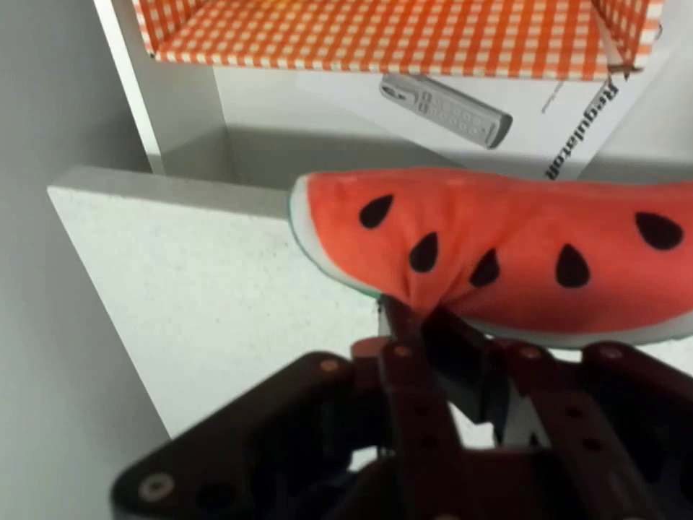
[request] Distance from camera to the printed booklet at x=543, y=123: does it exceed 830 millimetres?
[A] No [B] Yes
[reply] A
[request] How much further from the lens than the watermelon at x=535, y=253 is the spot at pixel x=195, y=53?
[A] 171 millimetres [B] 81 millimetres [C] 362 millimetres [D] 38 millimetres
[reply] A
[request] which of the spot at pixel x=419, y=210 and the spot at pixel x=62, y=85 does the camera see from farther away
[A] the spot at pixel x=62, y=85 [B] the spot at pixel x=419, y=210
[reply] A
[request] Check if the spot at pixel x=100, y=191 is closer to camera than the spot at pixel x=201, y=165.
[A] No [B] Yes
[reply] B
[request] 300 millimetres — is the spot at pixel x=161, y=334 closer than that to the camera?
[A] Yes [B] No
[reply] B
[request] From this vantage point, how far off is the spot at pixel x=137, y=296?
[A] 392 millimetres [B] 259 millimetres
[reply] A
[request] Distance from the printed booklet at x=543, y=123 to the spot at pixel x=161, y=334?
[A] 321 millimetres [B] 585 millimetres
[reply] A
